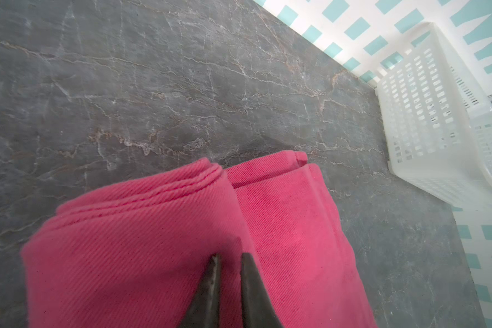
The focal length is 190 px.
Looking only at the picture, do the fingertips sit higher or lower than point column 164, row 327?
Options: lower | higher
higher
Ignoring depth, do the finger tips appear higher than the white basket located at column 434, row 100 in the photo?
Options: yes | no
no
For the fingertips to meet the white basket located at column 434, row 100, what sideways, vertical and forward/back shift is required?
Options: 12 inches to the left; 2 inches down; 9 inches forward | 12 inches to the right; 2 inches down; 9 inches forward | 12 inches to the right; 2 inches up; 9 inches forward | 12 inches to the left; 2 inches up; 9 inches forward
12 inches to the right; 2 inches up; 9 inches forward
